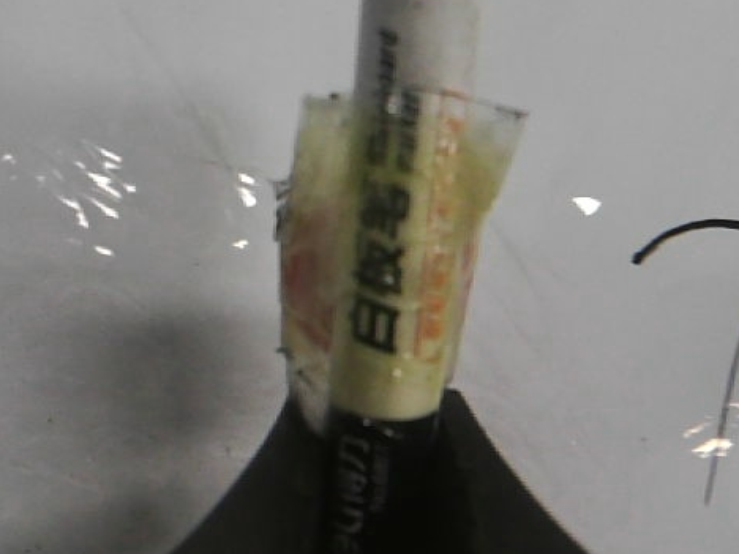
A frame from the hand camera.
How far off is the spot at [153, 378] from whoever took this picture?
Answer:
160 millimeters.
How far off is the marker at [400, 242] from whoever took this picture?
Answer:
84 millimeters.
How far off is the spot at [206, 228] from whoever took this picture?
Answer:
159 millimeters.
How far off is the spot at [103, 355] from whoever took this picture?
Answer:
155 millimeters.
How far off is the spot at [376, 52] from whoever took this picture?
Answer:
85 millimeters.
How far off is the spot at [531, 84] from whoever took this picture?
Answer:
188 millimeters.
